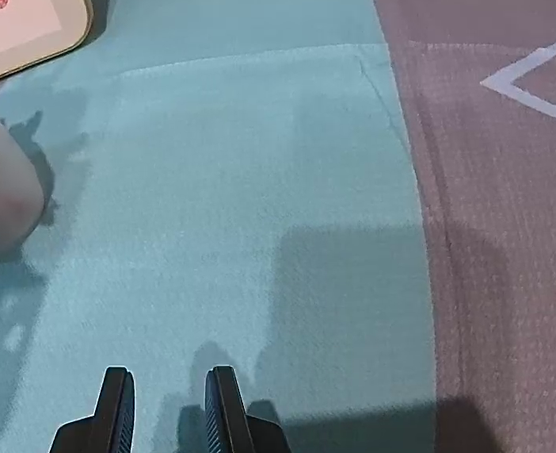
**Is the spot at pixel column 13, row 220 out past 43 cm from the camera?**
nope

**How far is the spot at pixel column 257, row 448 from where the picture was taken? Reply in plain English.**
From the lens, the spot at pixel column 257, row 448 is about 9.0 cm away.

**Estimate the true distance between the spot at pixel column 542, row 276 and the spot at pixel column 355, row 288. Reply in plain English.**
The 3D distance between the spot at pixel column 542, row 276 and the spot at pixel column 355, row 288 comes to 8.1 cm.

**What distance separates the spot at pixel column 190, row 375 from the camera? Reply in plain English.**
The spot at pixel column 190, row 375 appears at a camera distance of 17.3 cm.

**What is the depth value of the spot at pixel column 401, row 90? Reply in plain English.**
The spot at pixel column 401, row 90 has a depth from the camera of 24.0 cm.

